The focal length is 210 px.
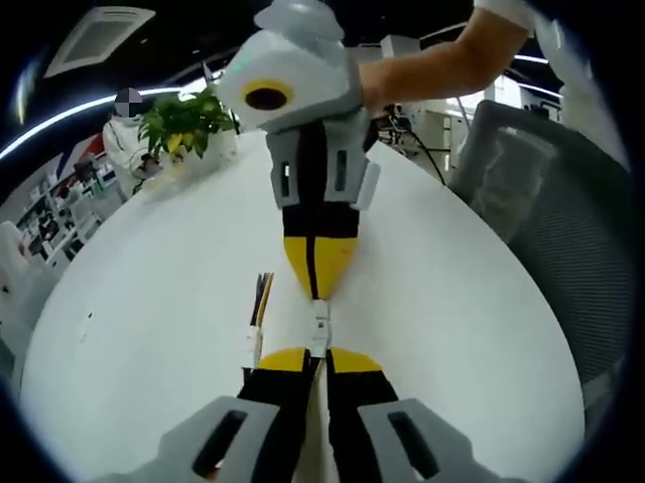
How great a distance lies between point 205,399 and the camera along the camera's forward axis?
108 mm

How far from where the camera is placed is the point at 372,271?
18.4 centimetres

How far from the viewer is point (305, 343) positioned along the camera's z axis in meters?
0.140

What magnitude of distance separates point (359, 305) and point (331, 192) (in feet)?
0.285

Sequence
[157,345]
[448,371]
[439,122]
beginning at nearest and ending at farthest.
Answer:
[448,371] → [157,345] → [439,122]

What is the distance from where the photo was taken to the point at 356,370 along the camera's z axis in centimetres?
7.9

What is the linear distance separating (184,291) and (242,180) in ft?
1.050

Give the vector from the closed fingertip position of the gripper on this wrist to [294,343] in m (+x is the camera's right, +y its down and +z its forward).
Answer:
(-0.016, 0.016, 0.017)

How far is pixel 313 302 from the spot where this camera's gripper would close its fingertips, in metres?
0.042

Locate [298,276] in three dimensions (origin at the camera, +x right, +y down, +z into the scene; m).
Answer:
(-0.016, 0.019, 0.154)

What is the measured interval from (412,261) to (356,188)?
100 mm

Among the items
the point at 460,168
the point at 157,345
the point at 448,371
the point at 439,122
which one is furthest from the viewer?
the point at 439,122

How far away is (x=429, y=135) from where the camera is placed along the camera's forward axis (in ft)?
8.996

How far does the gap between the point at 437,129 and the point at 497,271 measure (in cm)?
362.6

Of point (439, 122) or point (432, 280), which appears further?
point (439, 122)

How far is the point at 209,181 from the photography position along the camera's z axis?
0.503 m

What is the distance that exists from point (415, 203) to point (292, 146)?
0.191 metres

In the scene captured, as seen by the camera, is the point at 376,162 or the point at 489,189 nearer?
the point at 489,189

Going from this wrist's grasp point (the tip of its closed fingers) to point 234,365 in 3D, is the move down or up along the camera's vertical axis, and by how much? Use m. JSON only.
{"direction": "down", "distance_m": 0.034}

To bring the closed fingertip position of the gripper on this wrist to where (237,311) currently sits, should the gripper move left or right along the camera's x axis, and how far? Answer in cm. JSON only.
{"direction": "left", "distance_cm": 6.9}

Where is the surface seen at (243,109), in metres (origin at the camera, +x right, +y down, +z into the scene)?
(-0.046, -0.084, 0.100)

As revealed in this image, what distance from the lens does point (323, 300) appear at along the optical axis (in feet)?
0.514

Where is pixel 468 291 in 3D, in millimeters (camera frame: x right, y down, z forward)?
(126, 35, 147)

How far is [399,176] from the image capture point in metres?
0.337

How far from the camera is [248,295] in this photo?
0.597 ft

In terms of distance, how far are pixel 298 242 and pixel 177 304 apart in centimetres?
15.2

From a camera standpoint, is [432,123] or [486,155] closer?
[486,155]
